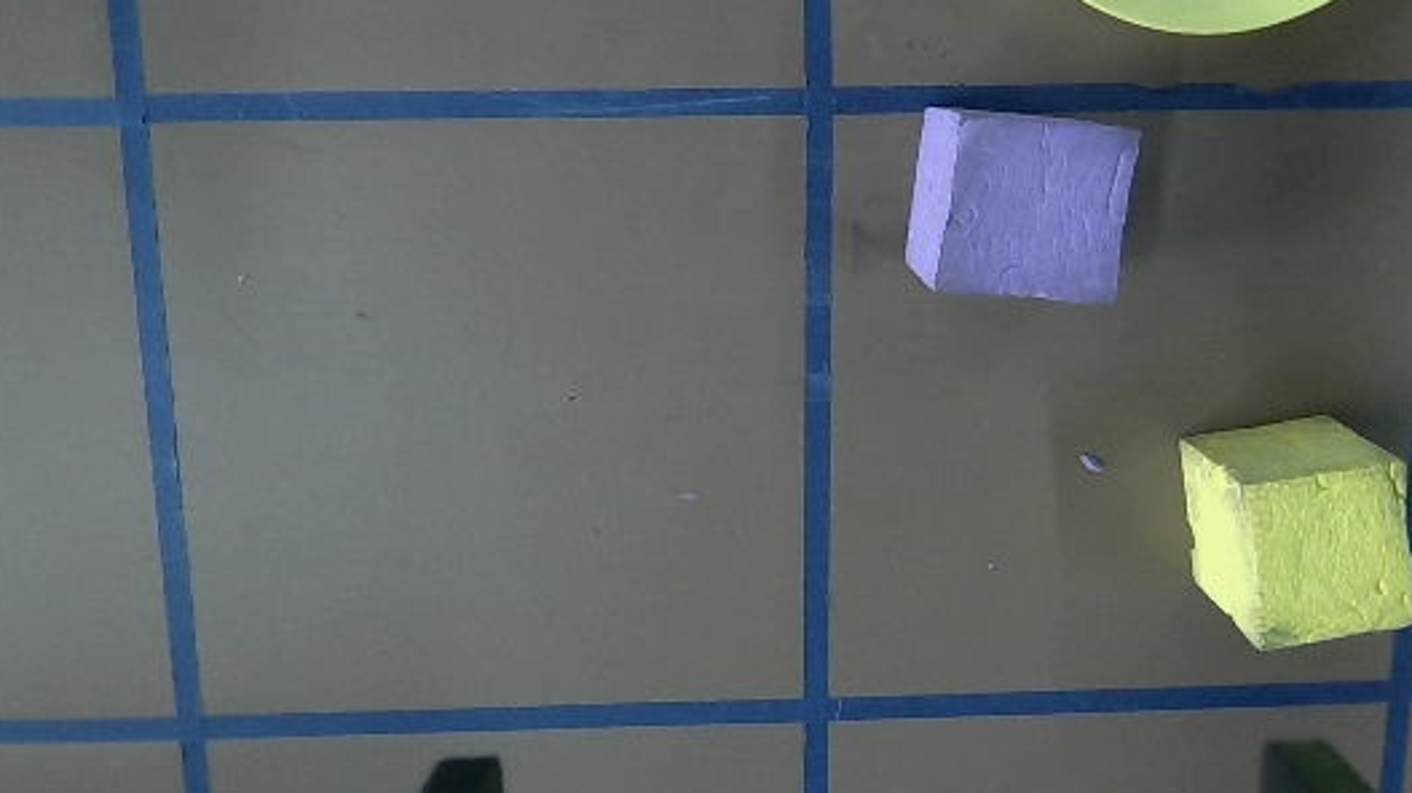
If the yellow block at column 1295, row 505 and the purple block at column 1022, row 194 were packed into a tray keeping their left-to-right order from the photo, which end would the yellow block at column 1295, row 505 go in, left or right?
right

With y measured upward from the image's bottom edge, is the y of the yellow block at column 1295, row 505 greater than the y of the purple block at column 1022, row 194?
no

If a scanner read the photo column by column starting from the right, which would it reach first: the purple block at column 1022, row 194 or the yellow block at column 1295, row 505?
the yellow block

